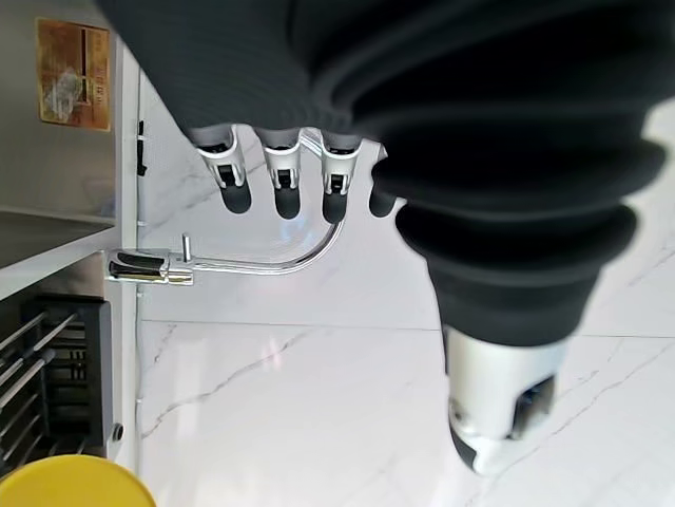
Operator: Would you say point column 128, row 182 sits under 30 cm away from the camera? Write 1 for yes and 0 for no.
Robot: 0
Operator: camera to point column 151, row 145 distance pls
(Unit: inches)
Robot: Estimated at 19.9 in.
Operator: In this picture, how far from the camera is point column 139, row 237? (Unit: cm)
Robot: Estimated at 53.5 cm.
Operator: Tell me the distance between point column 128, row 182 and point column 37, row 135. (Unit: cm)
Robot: That's roughly 10.9 cm.
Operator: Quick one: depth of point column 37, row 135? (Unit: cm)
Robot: Close to 38.2 cm.
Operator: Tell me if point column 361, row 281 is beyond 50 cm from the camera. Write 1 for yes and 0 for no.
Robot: 1
